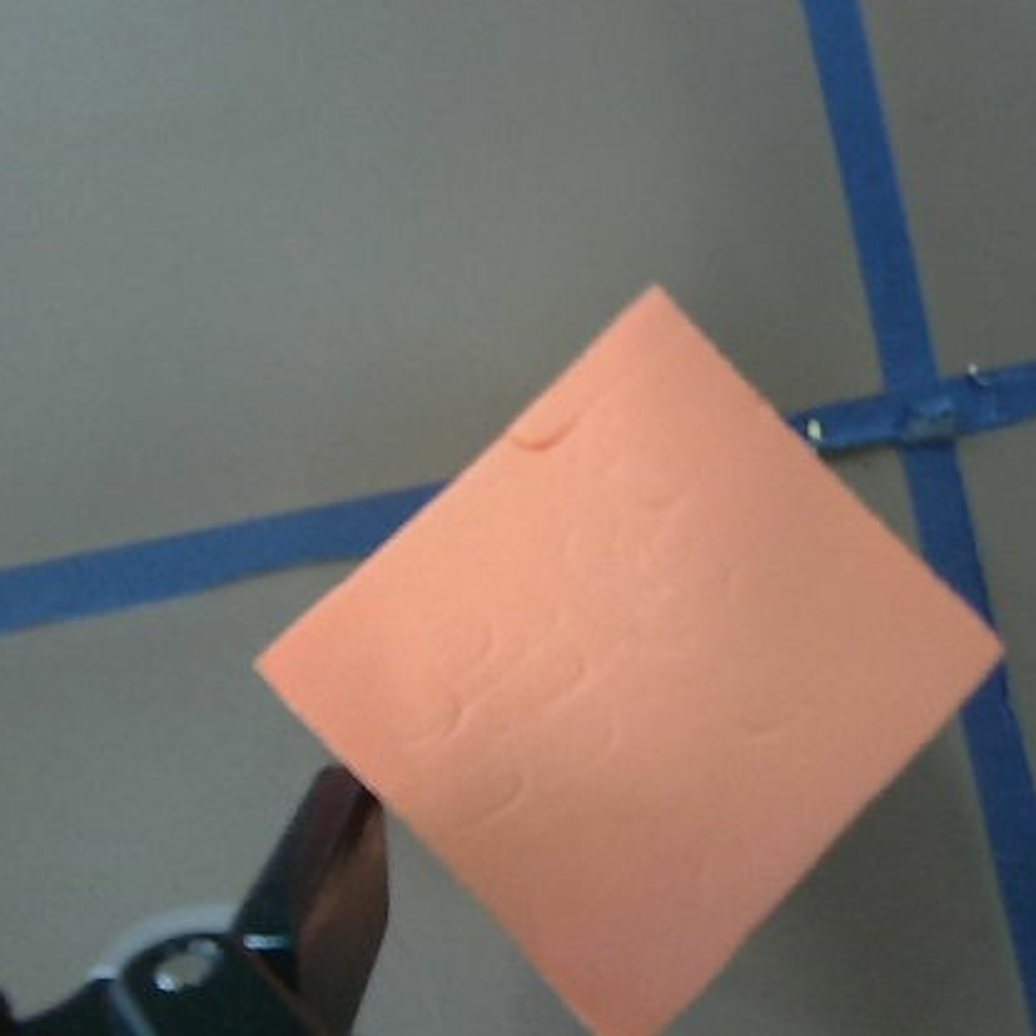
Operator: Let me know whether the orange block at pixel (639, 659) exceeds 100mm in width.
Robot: No.
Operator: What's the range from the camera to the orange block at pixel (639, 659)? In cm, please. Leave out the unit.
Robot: 13.4
